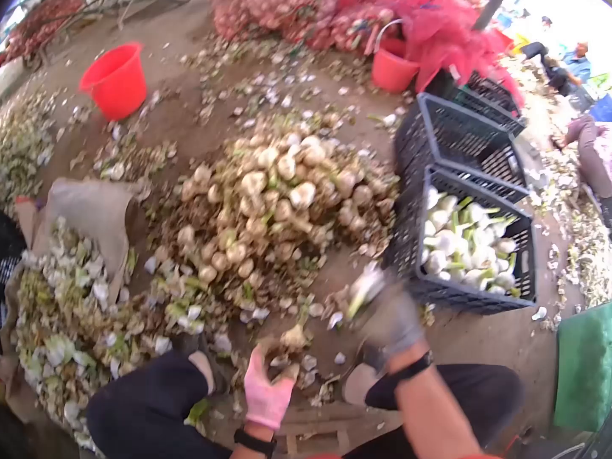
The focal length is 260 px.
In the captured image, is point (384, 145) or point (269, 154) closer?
point (269, 154)

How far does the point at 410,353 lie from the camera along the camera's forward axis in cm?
35.1

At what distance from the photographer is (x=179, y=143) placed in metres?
0.831

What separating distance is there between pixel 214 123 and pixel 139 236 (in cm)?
48.7

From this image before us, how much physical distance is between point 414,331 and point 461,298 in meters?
0.354

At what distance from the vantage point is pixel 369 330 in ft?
1.351

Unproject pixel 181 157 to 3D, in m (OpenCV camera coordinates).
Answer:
(-0.444, -0.248, 0.815)

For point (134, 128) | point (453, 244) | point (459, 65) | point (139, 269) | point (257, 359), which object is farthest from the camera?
point (134, 128)

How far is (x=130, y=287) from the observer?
62.6 cm

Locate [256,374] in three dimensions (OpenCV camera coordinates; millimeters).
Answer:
(-77, 209, 331)

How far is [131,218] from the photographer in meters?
0.698

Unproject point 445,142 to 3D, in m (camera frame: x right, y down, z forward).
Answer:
(0.543, -0.350, 0.881)

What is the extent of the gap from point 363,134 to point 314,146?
0.341 m

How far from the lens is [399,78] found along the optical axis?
36.95 inches

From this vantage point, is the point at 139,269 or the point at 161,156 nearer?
the point at 139,269

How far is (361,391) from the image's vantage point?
0.569 metres

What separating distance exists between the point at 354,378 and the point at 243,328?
31.3 cm

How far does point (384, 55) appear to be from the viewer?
0.867m

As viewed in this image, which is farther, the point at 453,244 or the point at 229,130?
the point at 229,130

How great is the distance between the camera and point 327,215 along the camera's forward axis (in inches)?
29.32

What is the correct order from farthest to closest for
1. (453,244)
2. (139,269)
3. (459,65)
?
(459,65)
(139,269)
(453,244)

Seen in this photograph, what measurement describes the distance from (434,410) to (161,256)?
0.722m

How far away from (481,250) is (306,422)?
0.670m
